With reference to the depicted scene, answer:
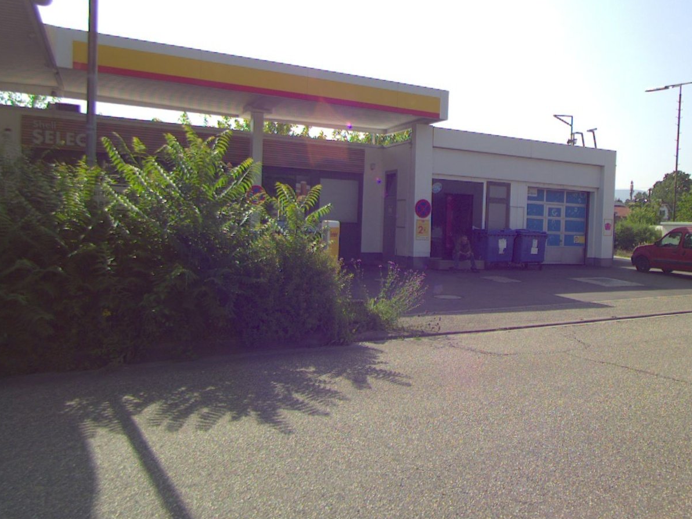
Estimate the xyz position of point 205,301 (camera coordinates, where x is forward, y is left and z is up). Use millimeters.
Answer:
(7062, 1638, -465)

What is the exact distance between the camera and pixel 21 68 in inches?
614

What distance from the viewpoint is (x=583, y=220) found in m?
21.6

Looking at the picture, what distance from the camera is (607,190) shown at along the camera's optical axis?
21.1m

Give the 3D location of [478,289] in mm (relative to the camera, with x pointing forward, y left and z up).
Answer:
(13064, -3101, -681)

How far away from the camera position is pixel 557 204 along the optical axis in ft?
69.1

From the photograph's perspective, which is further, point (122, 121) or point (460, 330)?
point (122, 121)

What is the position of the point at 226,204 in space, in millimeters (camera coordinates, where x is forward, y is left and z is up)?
(8145, 1632, 745)

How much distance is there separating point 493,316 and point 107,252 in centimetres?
602

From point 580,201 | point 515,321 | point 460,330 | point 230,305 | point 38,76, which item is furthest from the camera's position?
point 580,201

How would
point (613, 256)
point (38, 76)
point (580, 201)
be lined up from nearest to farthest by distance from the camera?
point (38, 76), point (580, 201), point (613, 256)

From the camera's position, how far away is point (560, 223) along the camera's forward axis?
21.2 meters

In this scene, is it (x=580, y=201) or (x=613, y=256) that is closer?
(x=580, y=201)

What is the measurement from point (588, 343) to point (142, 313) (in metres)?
5.73

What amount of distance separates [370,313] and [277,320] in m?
1.78

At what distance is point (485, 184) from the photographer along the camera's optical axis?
19331mm

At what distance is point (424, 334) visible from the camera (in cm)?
816

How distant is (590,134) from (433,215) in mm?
8574

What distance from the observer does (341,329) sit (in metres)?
7.94

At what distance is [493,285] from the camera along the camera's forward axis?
1376 cm

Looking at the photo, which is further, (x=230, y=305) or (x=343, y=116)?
(x=343, y=116)

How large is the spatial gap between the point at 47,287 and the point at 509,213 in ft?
52.9

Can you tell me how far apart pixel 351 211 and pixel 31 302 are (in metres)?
14.1
